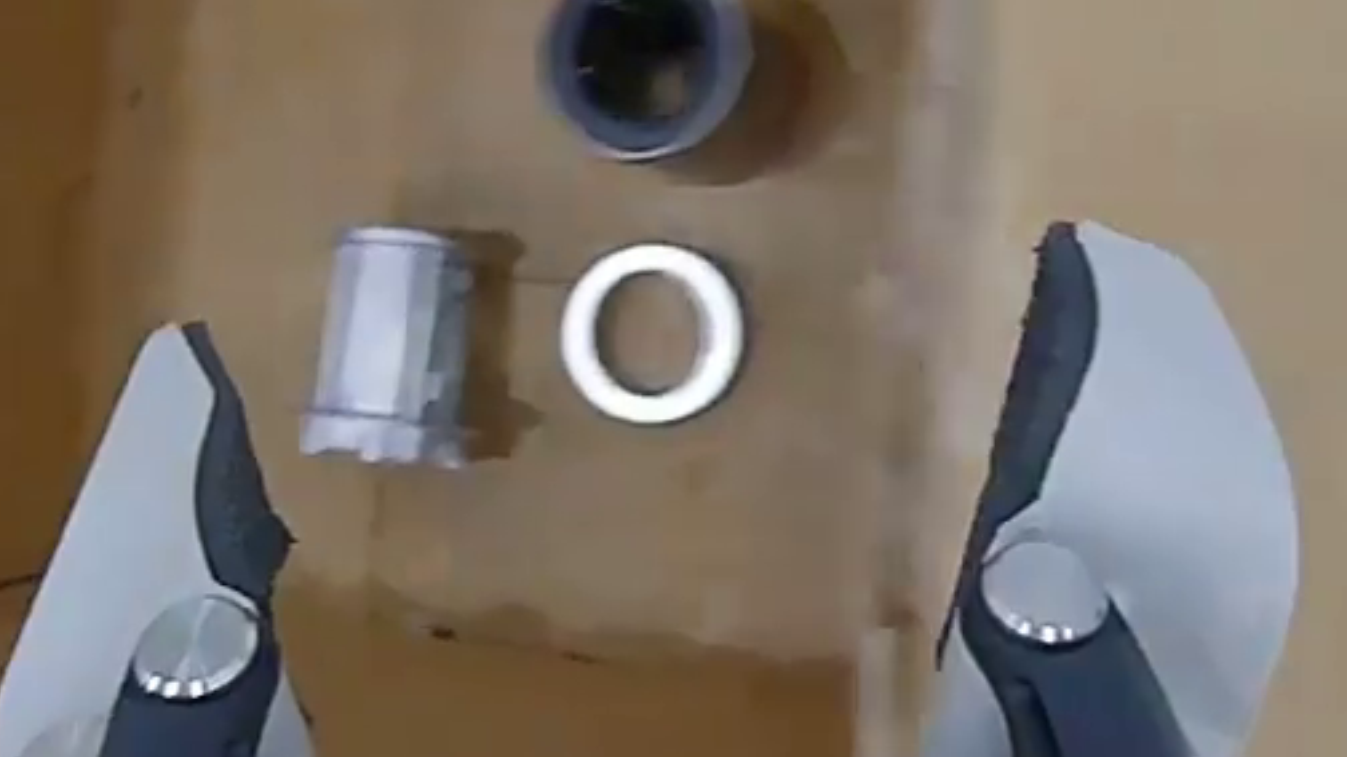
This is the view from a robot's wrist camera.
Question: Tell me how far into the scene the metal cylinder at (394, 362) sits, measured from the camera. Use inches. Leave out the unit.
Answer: 14.0

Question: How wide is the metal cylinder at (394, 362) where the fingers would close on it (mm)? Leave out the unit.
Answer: 39

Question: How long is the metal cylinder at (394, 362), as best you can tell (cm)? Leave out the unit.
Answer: 6.5

